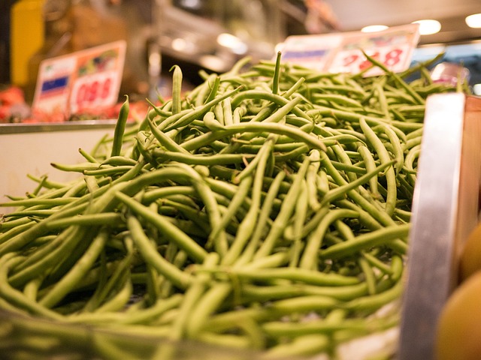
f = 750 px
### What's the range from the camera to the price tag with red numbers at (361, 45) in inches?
44.0

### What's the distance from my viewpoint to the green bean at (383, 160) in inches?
30.2

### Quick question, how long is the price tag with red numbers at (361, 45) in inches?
7.6

